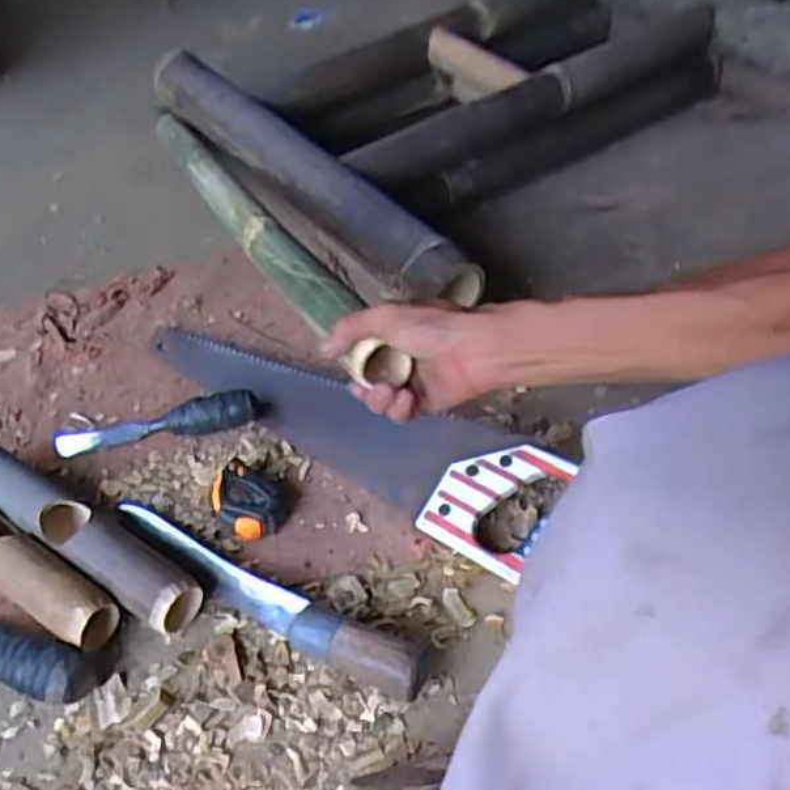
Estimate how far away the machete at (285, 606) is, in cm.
66.3
